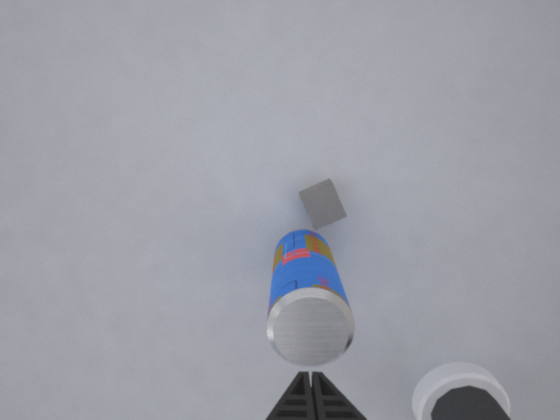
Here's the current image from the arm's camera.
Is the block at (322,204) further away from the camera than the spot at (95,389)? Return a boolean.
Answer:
false
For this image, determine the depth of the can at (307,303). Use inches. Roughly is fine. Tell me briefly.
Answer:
The can at (307,303) sits 8 in from the camera.
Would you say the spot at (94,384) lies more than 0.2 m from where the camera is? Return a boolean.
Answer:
true
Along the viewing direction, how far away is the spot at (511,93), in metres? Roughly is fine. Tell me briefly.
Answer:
The spot at (511,93) appears at a camera distance of 0.31 m.
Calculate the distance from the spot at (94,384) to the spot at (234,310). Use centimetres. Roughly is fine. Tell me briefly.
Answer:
A string stretched from the spot at (94,384) to the spot at (234,310) would measure 17 cm.
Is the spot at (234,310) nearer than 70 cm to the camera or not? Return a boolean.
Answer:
true
